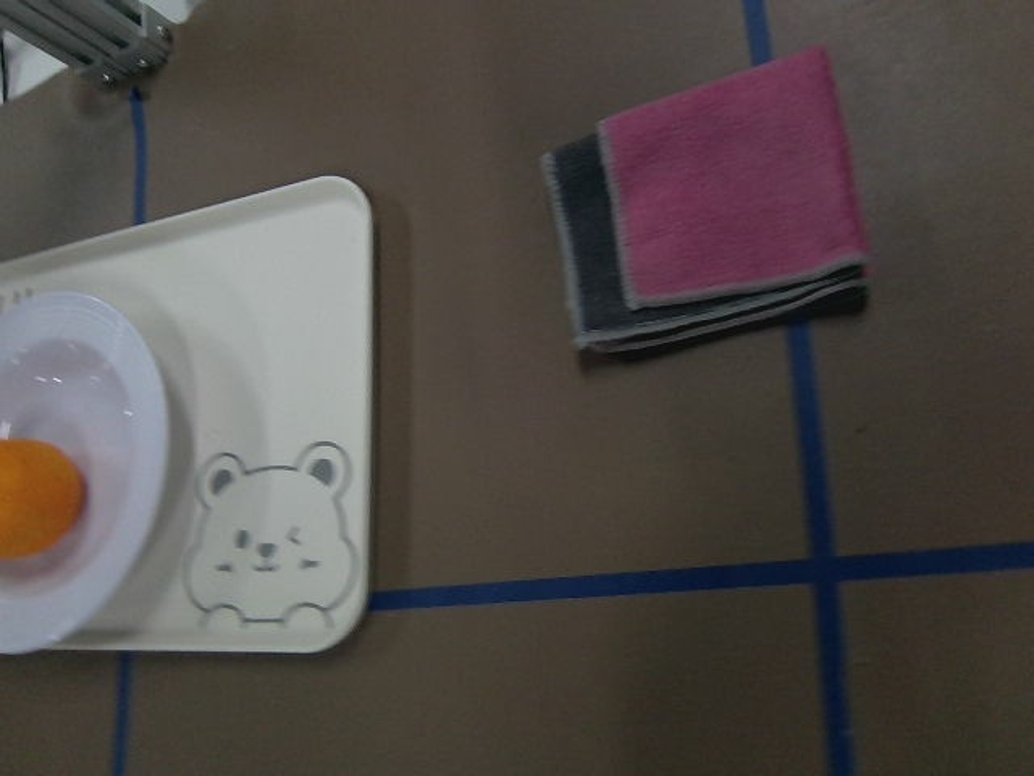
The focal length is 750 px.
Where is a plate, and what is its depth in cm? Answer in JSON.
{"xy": [81, 380], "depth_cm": 49.4}
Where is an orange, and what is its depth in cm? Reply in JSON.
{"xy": [41, 484], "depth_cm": 44.7}
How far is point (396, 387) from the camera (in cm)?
40.7
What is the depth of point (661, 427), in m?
0.350
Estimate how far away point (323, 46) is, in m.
0.461
